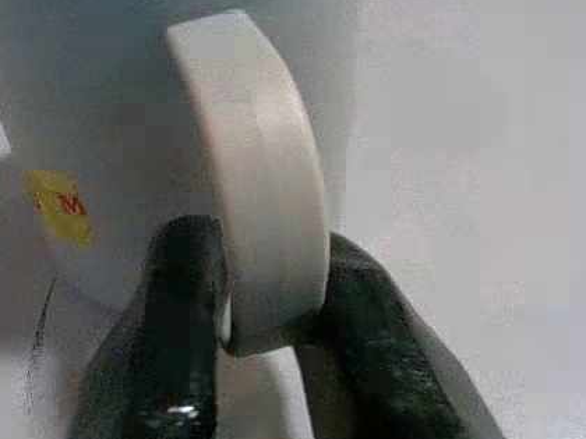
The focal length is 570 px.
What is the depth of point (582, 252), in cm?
13.7
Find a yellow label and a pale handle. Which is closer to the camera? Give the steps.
Yellow label: at (55, 194), depth ≈ 11.9 cm
Pale handle: at (244, 95), depth ≈ 6.9 cm
Comparison: 6.9 < 11.9
Closer to the camera: pale handle
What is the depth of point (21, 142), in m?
0.116
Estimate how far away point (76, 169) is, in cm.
11.0
